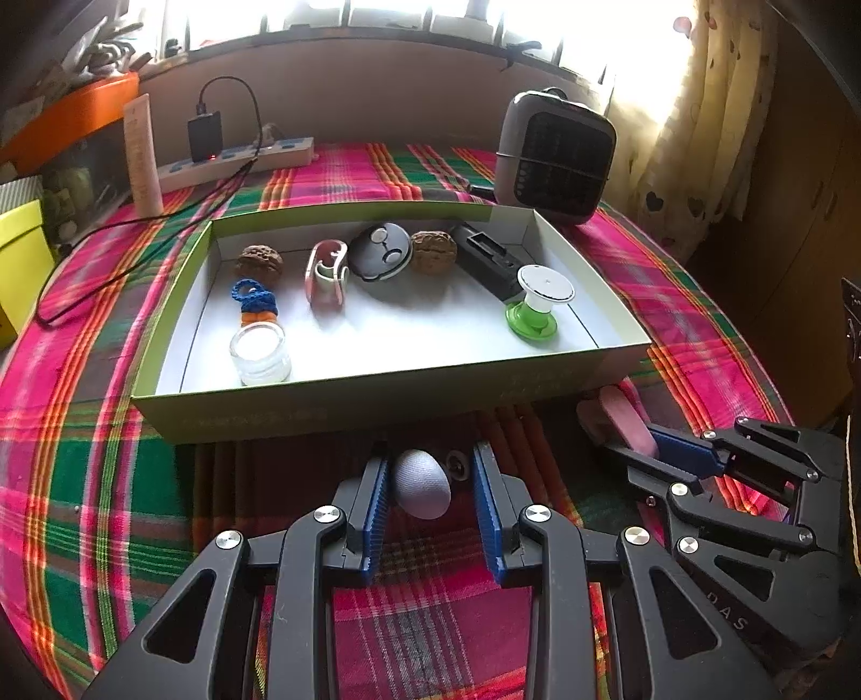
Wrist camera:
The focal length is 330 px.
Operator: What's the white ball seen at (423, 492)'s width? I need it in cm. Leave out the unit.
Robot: 1.8
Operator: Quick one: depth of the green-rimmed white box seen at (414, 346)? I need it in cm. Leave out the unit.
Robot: 17.0
